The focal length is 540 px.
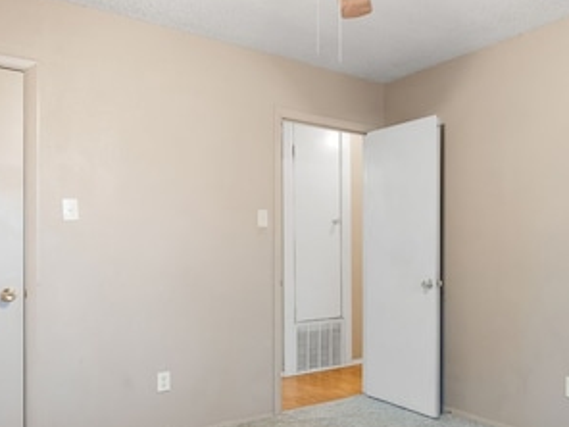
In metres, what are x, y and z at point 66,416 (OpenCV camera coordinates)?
(-1.10, 1.08, 3.12)

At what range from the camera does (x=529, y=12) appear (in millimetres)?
2846

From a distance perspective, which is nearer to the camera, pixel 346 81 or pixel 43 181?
pixel 43 181

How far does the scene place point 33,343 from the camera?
10.1ft

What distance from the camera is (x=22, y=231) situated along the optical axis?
311 centimetres

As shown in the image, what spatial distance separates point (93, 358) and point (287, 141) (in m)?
2.53

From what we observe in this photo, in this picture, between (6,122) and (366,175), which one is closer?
(6,122)

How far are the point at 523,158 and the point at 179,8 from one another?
212 centimetres

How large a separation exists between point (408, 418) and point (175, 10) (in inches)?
112

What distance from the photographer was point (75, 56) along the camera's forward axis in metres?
3.28

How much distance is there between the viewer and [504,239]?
3.16 metres

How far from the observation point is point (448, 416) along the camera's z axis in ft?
11.3

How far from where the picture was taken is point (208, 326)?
352 centimetres

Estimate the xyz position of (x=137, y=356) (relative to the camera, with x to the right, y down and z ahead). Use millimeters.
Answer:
(-795, 831, 3321)

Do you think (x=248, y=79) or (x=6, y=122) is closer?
(x=6, y=122)

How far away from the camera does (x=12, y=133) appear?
3.13 metres

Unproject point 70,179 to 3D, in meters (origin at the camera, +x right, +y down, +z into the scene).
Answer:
(-1.08, -0.16, 3.22)

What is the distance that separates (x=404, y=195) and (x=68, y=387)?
233 cm

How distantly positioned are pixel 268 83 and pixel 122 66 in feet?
2.94

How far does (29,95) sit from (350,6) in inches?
72.5

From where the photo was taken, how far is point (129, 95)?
341 centimetres
